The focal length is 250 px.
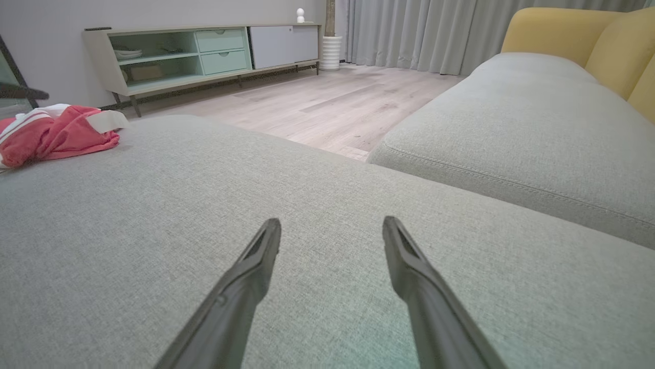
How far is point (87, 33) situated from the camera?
1.458m

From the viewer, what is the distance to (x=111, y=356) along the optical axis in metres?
0.122

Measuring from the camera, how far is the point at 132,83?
5.528ft

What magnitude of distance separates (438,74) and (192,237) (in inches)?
141.04

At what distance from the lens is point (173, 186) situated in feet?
0.817

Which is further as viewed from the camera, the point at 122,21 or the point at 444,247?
the point at 122,21

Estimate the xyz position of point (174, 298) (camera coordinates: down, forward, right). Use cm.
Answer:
(5.5, 14.7, -9.1)

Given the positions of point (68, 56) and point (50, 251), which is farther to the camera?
point (68, 56)

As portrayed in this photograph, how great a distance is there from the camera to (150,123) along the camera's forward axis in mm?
439

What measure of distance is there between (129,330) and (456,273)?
7.71 inches

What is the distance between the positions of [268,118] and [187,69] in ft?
3.049

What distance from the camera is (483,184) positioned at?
0.377 metres

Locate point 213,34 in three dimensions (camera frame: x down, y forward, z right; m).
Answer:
(-1.255, 1.822, -0.841)

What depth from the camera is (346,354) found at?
12.2 centimetres

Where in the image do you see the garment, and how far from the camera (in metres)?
(51, 136), 0.311 metres

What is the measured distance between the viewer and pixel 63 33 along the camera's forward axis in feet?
4.706

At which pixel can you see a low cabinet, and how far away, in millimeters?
(204,51), 1818 millimeters

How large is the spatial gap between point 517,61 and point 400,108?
27.84 inches

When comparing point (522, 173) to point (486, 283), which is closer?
point (486, 283)
